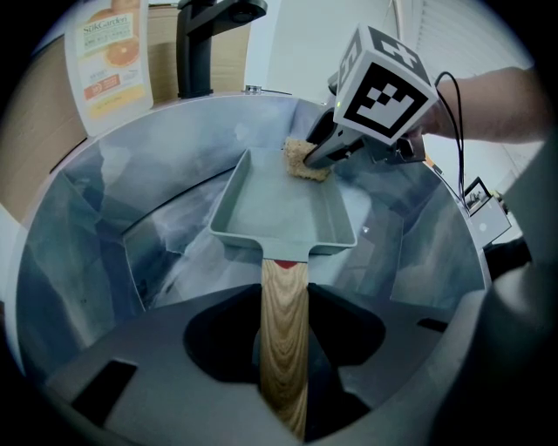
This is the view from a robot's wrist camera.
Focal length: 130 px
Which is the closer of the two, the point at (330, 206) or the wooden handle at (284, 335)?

wooden handle at (284, 335)

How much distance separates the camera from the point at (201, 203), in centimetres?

18.8

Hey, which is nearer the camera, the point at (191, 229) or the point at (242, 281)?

point at (242, 281)

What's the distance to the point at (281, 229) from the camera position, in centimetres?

17.7

